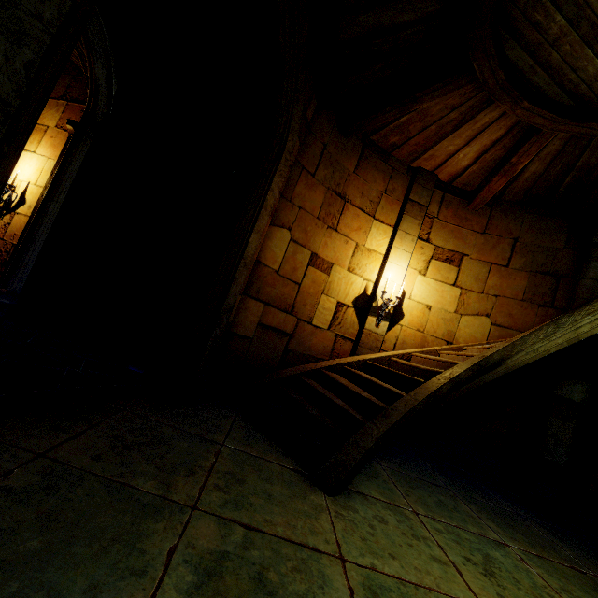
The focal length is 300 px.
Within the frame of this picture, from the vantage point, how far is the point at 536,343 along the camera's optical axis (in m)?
3.62

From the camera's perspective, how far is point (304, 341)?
5.84m

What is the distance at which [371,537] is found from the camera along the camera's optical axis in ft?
8.32

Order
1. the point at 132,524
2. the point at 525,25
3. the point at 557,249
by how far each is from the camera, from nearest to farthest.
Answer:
1. the point at 132,524
2. the point at 525,25
3. the point at 557,249

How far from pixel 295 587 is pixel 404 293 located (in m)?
5.49

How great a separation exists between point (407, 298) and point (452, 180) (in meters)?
2.79

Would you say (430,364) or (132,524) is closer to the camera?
(132,524)

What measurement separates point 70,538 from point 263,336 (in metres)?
3.90

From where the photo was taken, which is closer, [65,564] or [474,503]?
[65,564]

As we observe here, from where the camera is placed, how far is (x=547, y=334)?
360cm

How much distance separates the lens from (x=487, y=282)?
632 centimetres

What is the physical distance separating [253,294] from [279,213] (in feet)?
4.85

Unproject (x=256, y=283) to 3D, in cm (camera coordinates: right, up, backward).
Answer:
(-73, 26, -510)

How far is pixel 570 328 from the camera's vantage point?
3584 millimetres

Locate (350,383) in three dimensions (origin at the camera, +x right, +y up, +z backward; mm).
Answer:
(871, -1420, -5020)

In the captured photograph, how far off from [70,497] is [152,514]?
1.62 ft

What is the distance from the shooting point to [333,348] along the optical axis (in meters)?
6.09

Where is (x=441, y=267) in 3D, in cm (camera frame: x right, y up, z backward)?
(310, 68, -651)

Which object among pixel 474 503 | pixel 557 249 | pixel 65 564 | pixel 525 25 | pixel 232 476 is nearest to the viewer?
pixel 65 564

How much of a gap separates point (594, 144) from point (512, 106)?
5.96 ft

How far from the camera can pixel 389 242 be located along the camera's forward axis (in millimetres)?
6422

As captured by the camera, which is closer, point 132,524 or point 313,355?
point 132,524

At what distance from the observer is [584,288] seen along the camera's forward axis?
5543 millimetres
